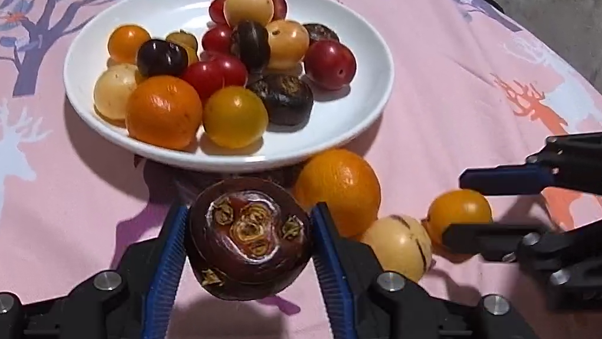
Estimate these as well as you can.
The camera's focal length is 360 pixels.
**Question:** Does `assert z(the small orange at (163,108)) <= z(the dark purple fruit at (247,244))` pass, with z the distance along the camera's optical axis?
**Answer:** no

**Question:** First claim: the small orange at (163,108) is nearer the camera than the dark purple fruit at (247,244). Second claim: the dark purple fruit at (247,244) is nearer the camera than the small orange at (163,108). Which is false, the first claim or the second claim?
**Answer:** the first claim

